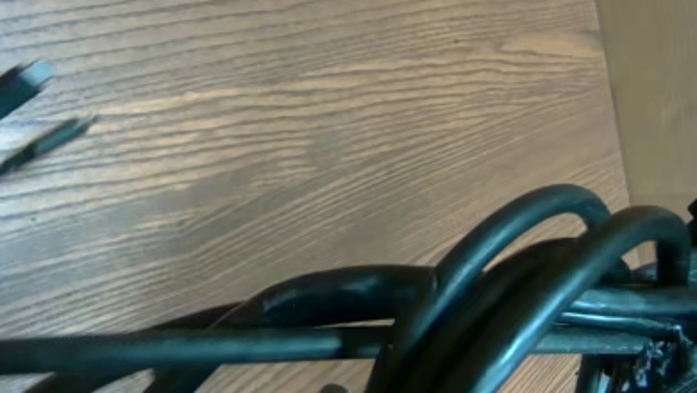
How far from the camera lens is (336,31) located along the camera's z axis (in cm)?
44.6

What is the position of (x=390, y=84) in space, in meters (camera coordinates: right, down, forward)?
(0.035, -0.092, 0.483)

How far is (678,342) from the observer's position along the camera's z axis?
0.310ft

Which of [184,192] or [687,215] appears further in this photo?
[687,215]

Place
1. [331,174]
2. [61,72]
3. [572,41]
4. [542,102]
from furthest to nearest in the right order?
[572,41] > [542,102] > [331,174] > [61,72]

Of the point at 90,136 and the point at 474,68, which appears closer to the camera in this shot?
the point at 90,136

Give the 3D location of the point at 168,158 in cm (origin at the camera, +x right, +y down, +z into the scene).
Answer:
(-10.6, -2.2, 34.8)

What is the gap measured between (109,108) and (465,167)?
32.5 cm

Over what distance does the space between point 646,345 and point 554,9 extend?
668 mm

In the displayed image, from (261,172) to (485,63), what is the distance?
0.29 metres

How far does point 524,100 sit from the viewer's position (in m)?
0.62

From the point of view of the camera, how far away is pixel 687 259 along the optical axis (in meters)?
0.10

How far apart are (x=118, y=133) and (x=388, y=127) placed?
0.22 metres

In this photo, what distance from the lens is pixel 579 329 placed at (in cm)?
9.1

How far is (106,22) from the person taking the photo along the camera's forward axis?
33.0 centimetres

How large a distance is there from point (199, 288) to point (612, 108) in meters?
0.64

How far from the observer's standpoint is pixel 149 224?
33.7 cm

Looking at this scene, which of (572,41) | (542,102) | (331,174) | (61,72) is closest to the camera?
(61,72)

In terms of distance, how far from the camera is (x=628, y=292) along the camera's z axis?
0.09 m

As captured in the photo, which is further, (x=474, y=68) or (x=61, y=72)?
(x=474, y=68)

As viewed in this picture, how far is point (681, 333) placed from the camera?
9.5 cm

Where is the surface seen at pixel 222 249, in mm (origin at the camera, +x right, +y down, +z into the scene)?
(-79, 33, 368)

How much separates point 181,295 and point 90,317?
0.05m
